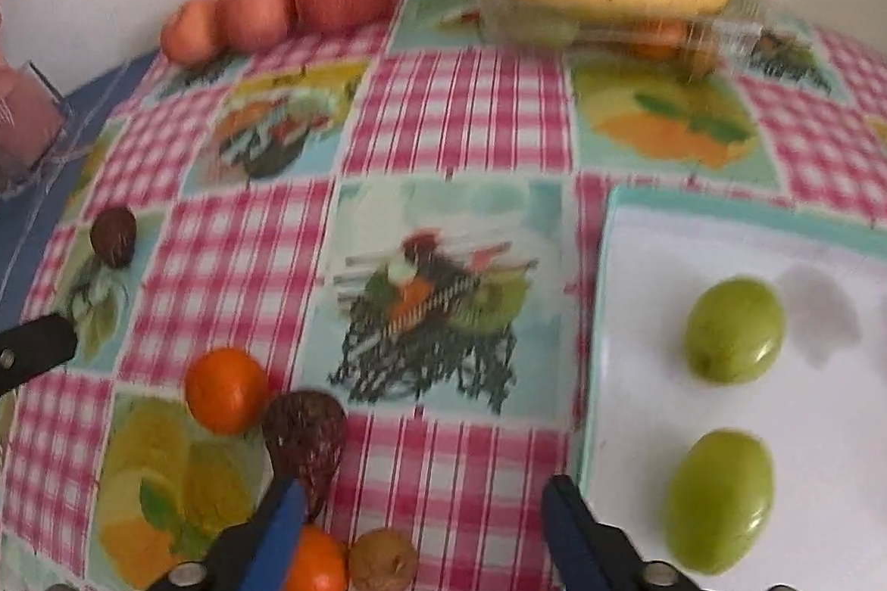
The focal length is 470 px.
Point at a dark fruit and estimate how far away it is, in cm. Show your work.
Position in the image: (305, 441)
Opposite edges: (271, 463), (345, 444)
Size in the image = √((345 − 271)² + (463 − 444)²) = 76 px
Physical size ≈ 2.9 cm
Depth = focal length × physical size ÷ size in the image = 470 × 2.9 ÷ 76 = 17.9 cm
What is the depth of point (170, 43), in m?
0.292
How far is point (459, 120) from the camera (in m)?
0.222
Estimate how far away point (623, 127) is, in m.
0.200
